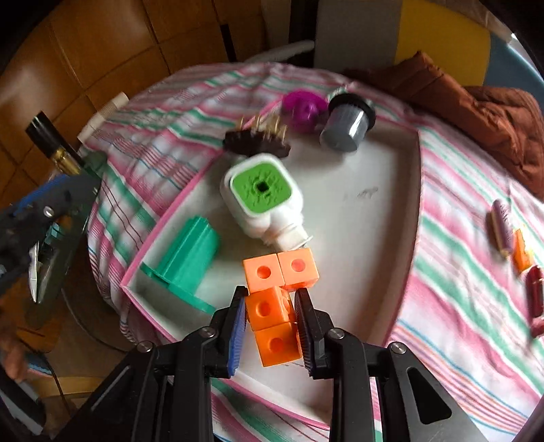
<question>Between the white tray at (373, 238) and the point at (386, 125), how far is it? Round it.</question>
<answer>approximately 6 inches</answer>
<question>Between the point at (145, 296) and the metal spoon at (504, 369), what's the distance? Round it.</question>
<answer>No metal spoon in view, so I can't say.</answer>
